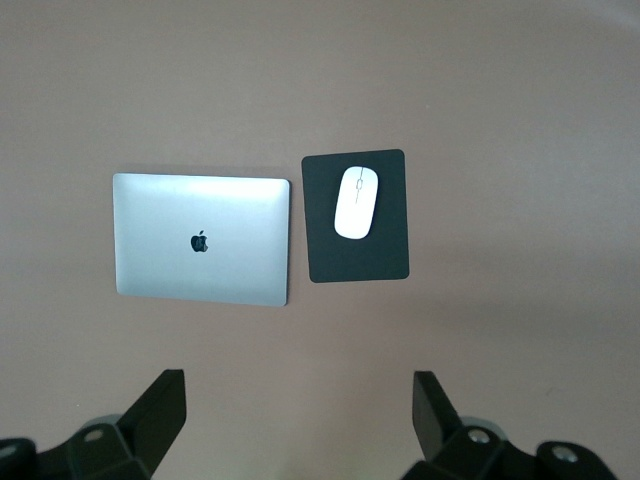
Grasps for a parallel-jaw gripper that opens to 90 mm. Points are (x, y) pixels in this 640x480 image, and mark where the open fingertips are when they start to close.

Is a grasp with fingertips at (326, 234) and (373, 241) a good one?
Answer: No

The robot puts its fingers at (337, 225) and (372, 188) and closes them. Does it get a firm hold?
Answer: No

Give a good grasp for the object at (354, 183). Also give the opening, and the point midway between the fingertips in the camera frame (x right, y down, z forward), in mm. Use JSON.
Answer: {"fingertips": [[332, 199], [379, 207]], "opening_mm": 77, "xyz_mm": [53, -66, 621]}

